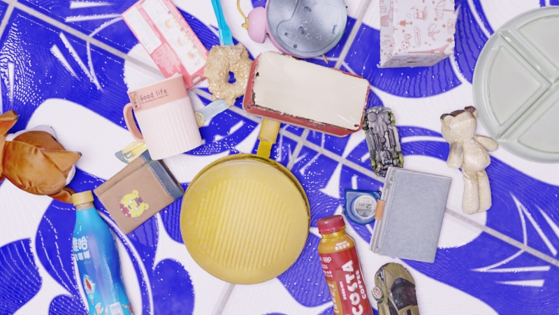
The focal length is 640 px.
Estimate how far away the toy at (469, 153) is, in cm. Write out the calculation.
Endpoints: (464, 107), (482, 212)
Physical size ≈ 15.3 cm
Apparent size = sqrt((482 - 464)^2 + (212 - 107)^2) = 107 px
Depth = focal length * physical size / apparent size = 640 * 15.3 / 107 = 91.5 cm
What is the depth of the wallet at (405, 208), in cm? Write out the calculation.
Endpoints: (419, 171), (400, 259)
Physical size ≈ 13.1 cm
Apparent size = sqrt((419 - 400)^2 + (259 - 171)^2) = 90 px
Depth = focal length * physical size / apparent size = 640 * 13.1 / 90 = 93.2 cm
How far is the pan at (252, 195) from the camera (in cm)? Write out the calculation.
Endpoints: (212, 162), (277, 277)
Physical size ≈ 19.7 cm
Apparent size = sqrt((277 - 212)^2 + (277 - 162)^2) = 132 px
Depth = focal length * physical size / apparent size = 640 * 19.7 / 132 = 95.5 cm
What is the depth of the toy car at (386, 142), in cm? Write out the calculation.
Endpoints: (370, 107), (384, 177)
Physical size ≈ 10.4 cm
Apparent size = sqrt((384 - 370)^2 + (177 - 107)^2) = 71 px
Depth = focal length * physical size / apparent size = 640 * 10.4 / 71 = 93.7 cm
